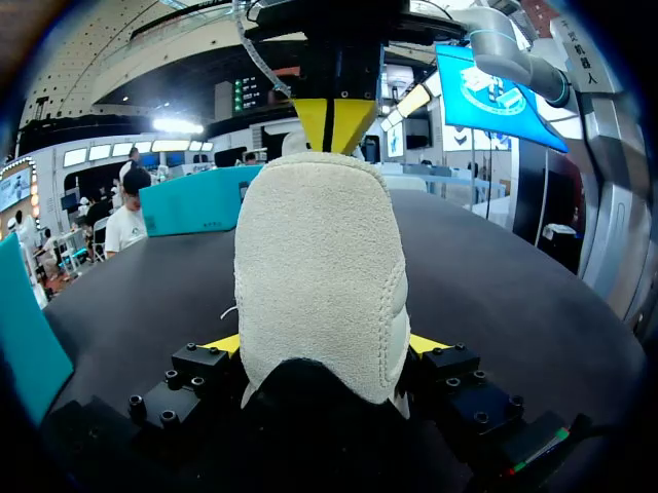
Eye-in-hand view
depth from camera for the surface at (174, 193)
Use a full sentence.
The depth of the surface at (174, 193) is 0.412 m.
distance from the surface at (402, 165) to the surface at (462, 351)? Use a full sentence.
Going straight from the surface at (402, 165) to the surface at (462, 351) covers 2.323 m.
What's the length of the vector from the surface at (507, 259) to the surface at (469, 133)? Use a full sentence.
The surface at (469, 133) lies at a distance from the surface at (507, 259) of about 4.193 m.
